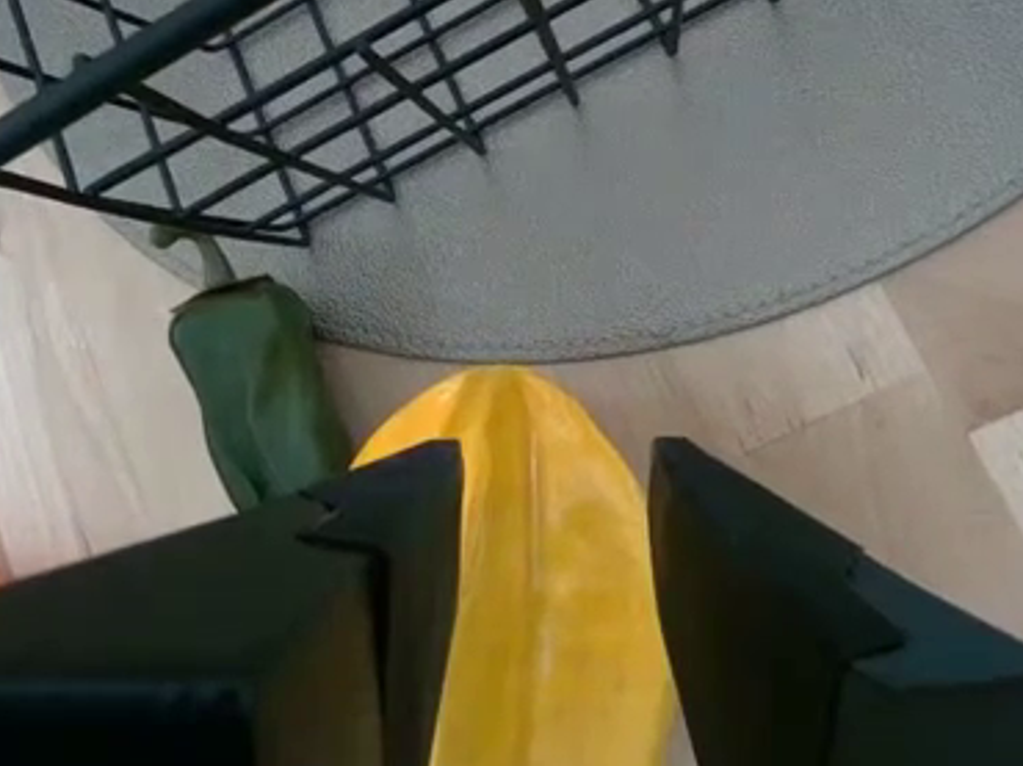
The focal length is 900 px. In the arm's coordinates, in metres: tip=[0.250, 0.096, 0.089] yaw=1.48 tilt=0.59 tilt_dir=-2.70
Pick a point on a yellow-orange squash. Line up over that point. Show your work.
Yellow-orange squash: at (518, 562)
Spot straight below the gripper: (652, 482)
Offset right in the image ~ -0.019 m
Offset up in the image ~ -0.014 m
Image right, in the arm's axes = (cos(yaw), sin(yaw)) = (cos(1.48), sin(1.48)) = (0.091, 0.996)
Image up, in the arm's axes = (-sin(yaw), cos(yaw)) = (-0.996, 0.091)
Move = offset right * image right + offset up * image up = -0.019 * (0.091, 0.996) + (-0.014) * (-0.996, 0.091) = (0.012, -0.020) m
Goal = tip + move = (0.250, 0.096) + (0.012, -0.020) = (0.262, 0.076) m
Distance to move = sqrt(0.012**2 + (-0.020)**2) = 0.023 m
Lined up already (within 0.02 m)? 0.023 >= 0.02, so no
